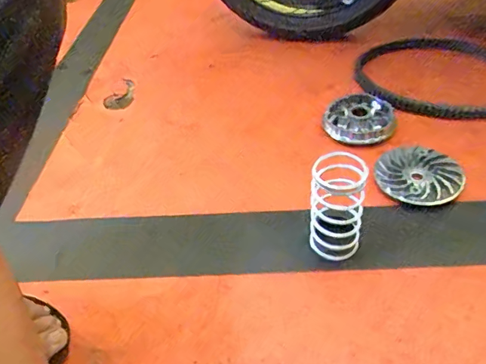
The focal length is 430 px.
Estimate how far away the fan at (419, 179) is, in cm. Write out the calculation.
Edges: (374, 165), (464, 187)
Actual size ~ 12.7 cm
Apparent size = sqrt((464 - 374)**2 + (187 - 165)**2) = 93 px
Distance from the camera = focal length * actual size / apparent size = 430 * 12.7 / 93 = 58.7 cm
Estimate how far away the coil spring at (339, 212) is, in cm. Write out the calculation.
Edges: (344, 151), (329, 261)
Actual size ~ 12.6 cm
Apparent size = sqrt((344 - 329)**2 + (261 - 151)**2) = 111 px
Distance from the camera = focal length * actual size / apparent size = 430 * 12.6 / 111 = 48.8 cm
